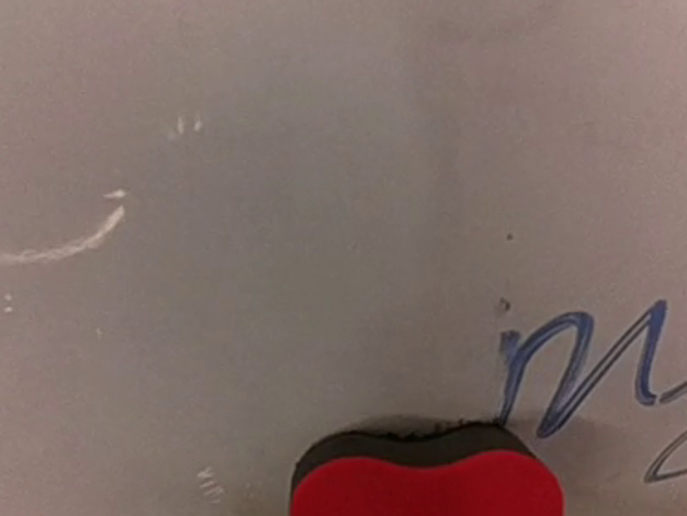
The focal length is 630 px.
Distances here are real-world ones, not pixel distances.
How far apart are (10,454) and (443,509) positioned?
0.234ft

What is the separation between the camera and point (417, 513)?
0.257ft

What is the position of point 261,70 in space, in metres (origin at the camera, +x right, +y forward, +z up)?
(-0.009, 0.068, 0.021)

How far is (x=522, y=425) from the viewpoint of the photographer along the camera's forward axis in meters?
0.10

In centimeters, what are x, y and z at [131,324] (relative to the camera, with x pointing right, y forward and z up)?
(-2.9, 8.3, -0.9)

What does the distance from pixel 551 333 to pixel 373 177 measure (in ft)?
0.12

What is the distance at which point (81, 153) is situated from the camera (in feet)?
0.23

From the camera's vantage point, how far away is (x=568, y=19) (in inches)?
2.65

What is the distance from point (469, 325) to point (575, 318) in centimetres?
1.6

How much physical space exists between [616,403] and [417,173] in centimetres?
5.5

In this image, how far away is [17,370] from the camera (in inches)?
3.34

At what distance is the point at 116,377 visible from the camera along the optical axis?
8.6cm

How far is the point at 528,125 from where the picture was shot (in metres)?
0.07

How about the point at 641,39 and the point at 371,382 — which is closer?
the point at 641,39

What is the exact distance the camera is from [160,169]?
0.07 metres

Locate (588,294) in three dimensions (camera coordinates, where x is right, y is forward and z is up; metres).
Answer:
(0.035, 0.086, -0.005)

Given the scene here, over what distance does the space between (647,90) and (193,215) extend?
0.196 feet

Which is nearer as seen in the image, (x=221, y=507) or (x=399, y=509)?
(x=399, y=509)

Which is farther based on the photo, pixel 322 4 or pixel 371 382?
pixel 371 382

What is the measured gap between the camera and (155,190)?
0.07m

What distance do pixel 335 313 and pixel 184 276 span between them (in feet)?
0.07
